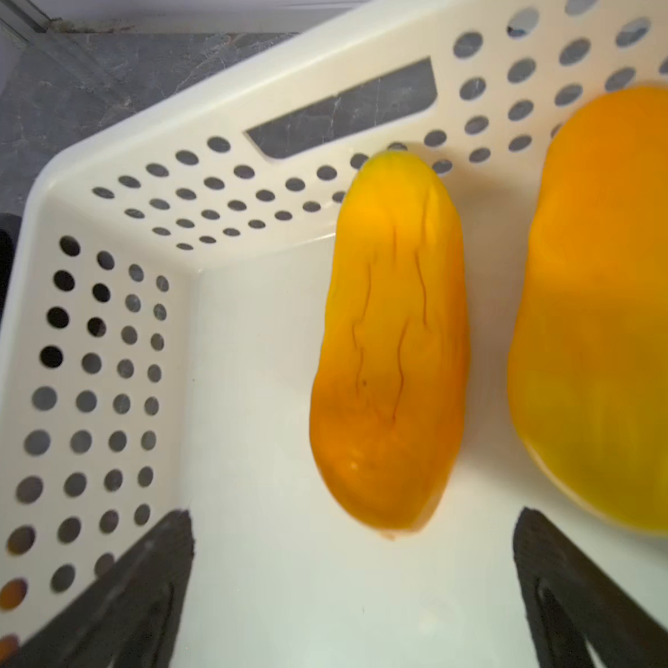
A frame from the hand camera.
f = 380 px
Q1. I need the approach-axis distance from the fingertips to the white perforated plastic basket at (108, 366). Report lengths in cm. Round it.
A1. ~7cm

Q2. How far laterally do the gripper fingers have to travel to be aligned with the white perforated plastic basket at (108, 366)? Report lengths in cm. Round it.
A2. Left: 10cm

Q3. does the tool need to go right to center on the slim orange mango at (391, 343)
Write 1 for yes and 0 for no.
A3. 1

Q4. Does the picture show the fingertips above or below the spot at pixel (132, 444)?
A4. Below

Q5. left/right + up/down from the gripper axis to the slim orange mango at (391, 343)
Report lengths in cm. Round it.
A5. Right: 1cm and up: 3cm

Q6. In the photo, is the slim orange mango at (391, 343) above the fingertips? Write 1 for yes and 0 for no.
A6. 1

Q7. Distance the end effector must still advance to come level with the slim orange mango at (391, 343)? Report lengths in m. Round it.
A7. ~0.04m

